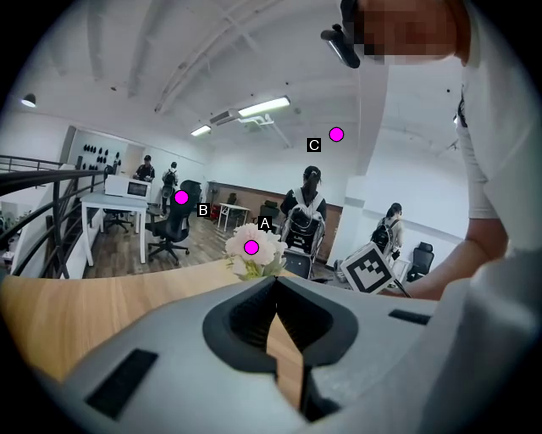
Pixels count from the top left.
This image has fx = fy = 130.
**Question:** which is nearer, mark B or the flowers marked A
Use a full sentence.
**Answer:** When mark B and the flowers marked A are compared by distance to the camera, the closer is the flowers marked A.

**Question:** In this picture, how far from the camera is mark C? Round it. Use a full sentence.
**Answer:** Mark C is at a depth of 2.6 meters.

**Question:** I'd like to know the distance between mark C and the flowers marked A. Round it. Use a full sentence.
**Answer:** The flowers marked A lies at a distance from mark C of about 3.5 meters.

